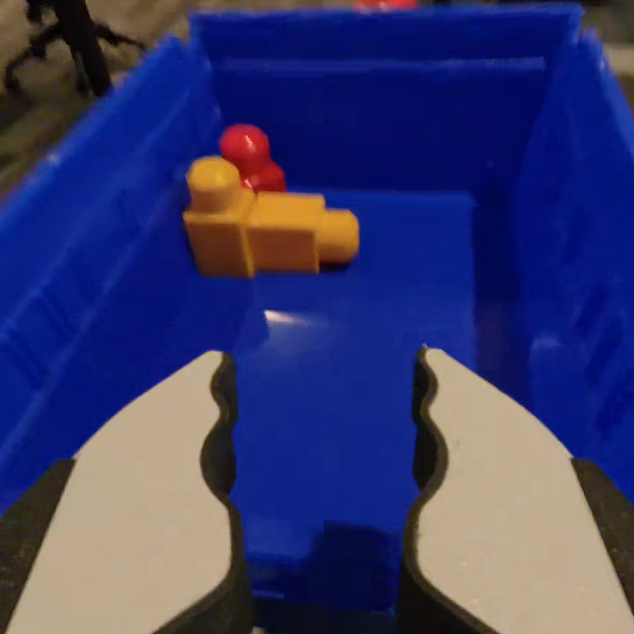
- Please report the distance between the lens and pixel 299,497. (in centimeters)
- Around 21.2 centimeters.
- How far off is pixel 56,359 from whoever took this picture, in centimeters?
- It's roughly 20.9 centimeters from the lens.
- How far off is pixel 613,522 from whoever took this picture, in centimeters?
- Close to 7.7 centimeters.
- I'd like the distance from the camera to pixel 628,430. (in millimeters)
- Maybe 152 millimeters.
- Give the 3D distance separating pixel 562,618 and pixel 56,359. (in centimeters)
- Estimated: 19.7 centimeters.
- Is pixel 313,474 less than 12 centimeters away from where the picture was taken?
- No
